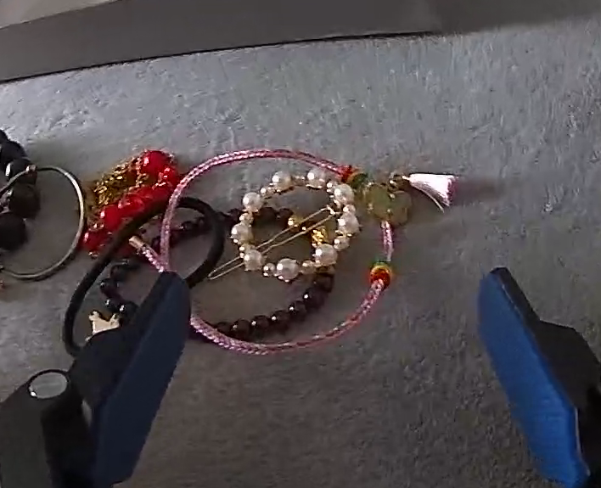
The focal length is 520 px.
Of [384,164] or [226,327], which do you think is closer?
[226,327]

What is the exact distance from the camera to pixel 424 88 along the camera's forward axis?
193mm

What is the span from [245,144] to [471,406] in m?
0.123

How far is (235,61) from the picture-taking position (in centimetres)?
22.6

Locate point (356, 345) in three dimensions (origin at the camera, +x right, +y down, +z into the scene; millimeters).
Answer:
(15, 27, 137)

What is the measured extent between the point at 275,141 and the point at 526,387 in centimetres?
13.3

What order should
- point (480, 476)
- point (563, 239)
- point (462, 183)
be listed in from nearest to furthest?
point (480, 476) → point (563, 239) → point (462, 183)

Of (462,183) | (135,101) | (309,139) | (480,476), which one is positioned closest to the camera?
(480,476)

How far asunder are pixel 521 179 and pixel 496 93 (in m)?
0.045

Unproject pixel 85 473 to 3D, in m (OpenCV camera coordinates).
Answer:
(-0.031, 0.034, 0.066)

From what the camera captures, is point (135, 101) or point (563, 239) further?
point (135, 101)

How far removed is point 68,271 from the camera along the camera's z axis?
6.77 inches

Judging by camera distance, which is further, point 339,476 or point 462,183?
point 462,183

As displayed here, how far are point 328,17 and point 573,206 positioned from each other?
131mm

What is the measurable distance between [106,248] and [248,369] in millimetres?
64

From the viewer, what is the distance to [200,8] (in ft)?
0.696

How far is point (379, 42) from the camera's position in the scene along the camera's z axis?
21.7 cm

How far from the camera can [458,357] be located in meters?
0.129

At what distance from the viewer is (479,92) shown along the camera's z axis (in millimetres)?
186

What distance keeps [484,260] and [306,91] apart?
0.104 meters

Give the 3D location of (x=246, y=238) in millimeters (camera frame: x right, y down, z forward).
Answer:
(-16, -1, 160)

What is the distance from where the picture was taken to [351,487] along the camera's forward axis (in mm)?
115

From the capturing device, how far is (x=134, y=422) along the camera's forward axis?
8.3 centimetres
